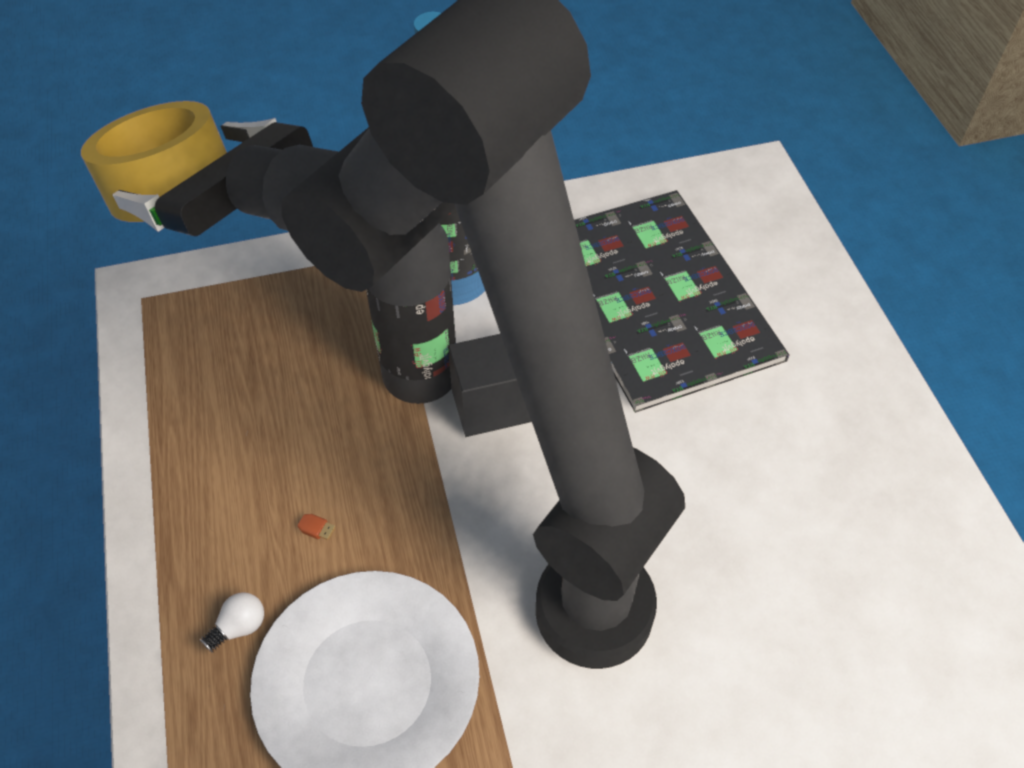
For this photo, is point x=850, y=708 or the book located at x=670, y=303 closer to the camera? point x=850, y=708
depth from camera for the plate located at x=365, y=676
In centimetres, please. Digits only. 82.7
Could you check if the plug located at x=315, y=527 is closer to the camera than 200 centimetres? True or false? True
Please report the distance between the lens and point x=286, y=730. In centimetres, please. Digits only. 79.5
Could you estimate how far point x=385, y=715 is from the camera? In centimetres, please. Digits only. 80.9
